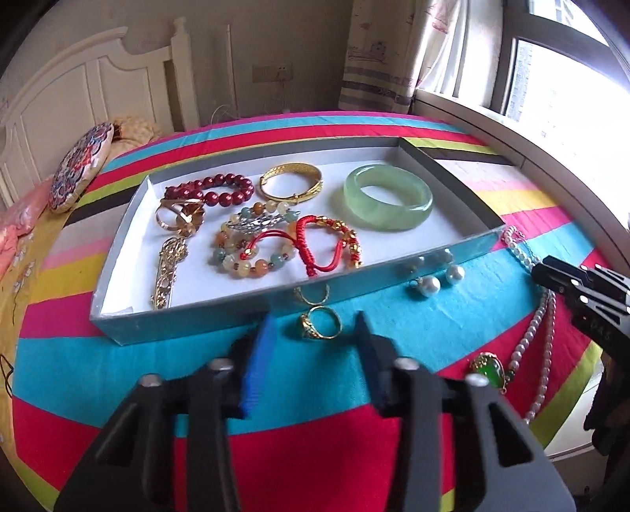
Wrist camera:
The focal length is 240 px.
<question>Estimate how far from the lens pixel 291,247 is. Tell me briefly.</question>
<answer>From the lens, pixel 291,247 is about 15.9 cm away.</answer>
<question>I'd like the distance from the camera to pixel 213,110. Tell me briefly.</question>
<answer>The image puts pixel 213,110 at a depth of 87.1 cm.</answer>
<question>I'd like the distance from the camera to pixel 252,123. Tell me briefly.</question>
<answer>The camera sees pixel 252,123 at a depth of 38.8 cm.</answer>
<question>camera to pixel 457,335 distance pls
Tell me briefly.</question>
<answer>The camera depth at pixel 457,335 is 12.4 cm.</answer>
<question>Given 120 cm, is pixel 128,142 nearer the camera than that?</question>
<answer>Yep.</answer>
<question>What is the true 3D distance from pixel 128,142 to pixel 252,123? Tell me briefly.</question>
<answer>The distance of pixel 128,142 from pixel 252,123 is about 67.4 cm.</answer>
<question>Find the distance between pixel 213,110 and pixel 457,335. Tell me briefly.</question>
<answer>The distance of pixel 213,110 from pixel 457,335 is about 116.1 cm.</answer>
